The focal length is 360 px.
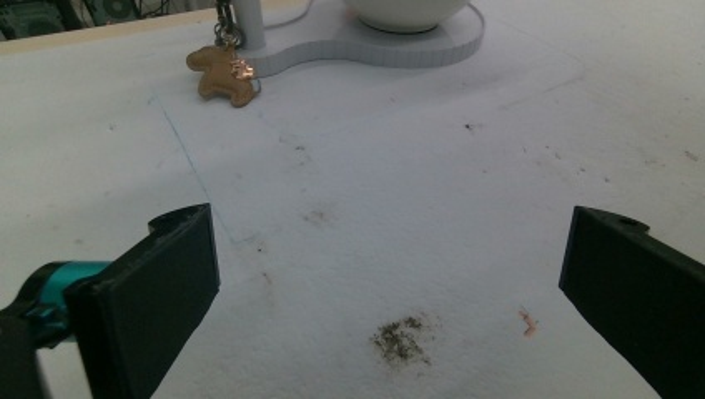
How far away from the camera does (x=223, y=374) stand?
134mm

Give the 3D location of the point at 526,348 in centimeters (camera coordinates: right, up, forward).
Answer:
(7.1, -6.1, 14.6)

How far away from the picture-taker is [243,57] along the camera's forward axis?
0.869 ft

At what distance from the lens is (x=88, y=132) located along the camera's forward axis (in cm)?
22.2

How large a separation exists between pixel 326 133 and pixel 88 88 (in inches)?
6.90

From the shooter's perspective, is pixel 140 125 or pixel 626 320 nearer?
pixel 626 320

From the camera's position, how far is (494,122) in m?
0.251

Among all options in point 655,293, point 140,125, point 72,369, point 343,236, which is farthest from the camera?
point 140,125

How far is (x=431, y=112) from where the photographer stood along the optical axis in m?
0.255

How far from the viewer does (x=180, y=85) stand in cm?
26.2

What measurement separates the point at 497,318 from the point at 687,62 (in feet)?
1.153

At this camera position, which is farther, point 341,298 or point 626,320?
point 341,298

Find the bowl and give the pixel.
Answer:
[408,14]

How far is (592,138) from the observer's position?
0.801 ft

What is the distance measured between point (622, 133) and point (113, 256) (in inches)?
12.54

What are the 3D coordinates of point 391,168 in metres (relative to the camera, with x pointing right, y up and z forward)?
(0.023, 0.018, 0.214)

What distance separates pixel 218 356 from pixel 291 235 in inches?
2.45

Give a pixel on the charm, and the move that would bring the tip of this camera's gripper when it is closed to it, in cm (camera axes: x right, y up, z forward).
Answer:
[223, 75], offset (-10.0, 9.4, 13.7)

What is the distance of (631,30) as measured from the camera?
0.375m
